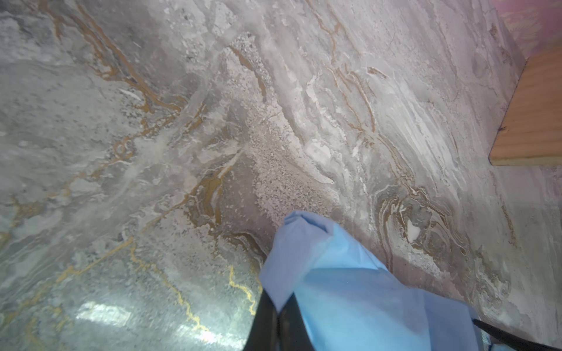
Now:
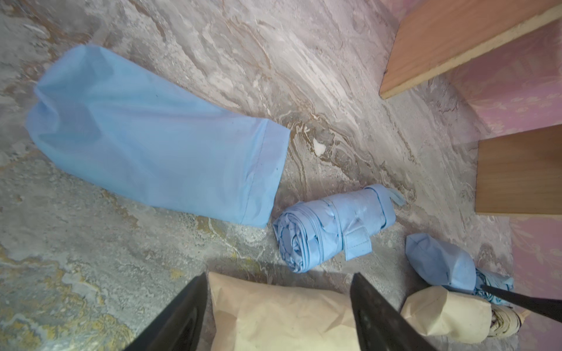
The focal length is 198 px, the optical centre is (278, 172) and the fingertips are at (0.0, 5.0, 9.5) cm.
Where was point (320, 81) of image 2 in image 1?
[425, 145]
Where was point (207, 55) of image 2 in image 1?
[307, 118]
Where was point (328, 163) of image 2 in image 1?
[420, 251]
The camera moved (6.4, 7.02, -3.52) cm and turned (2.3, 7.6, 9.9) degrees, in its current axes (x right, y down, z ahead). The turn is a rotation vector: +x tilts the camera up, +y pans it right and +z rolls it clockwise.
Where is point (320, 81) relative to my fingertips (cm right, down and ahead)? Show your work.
Match in image 1: (425, 145)
Lens distortion: small
Corrected for the turn = (425, 145) rotated by (-2.3, -7.6, -9.9) degrees = (382, 134)
Parallax in x = 382 - 320 = 62 px
Pixels from centre = 382 - 278 = 104 px
Depth = (focal length · move right - pixels from centre · move ahead) / parallax = (198 · 6.4 - 104 · (-3.52)) / 62 = (1267.2 - (-366.08)) / 62 = 1633.28 / 62 = 26.3 cm
Right of the camera ≈ 5.5 cm
Down from the camera ≈ -11.3 cm
From the fingertips = (right, down, depth) - fingertips = (5.5, -11.3, 26.3) - (0.0, 5.0, 9.5) = (5.5, -16.3, 16.8) cm
Would the fingertips close on that exact spot? no
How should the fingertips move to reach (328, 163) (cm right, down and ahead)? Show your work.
Match in image 1: (420, 251)
Lens distortion: small
Corrected for the turn = (420, 251) rotated by (-2.3, -7.6, -9.9) degrees = (396, 231)
Parallax in x = 396 - 328 = 68 px
Pixels from centre = 396 - 278 = 118 px
Depth = (focal length · move right - pixels from centre · move ahead) / parallax = (198 · 6.4 - 118 · (-3.52)) / 68 = (1267.2 - (-415.36)) / 68 = 1682.56 / 68 = 24.7 cm
Right of the camera = (x - centre x) · depth / focal length = (328 - 278) · 24.7 / 198 = 6.2 cm
Down from the camera = (y - centre y) · depth / focal length = (163 - 172) · 24.7 / 198 = -1.1 cm
From the fingertips = (right, down, depth) - fingertips = (6.2, -1.1, 24.7) - (0.0, 5.0, 9.5) = (6.2, -6.1, 15.2) cm
Would the fingertips close on that exact spot? no
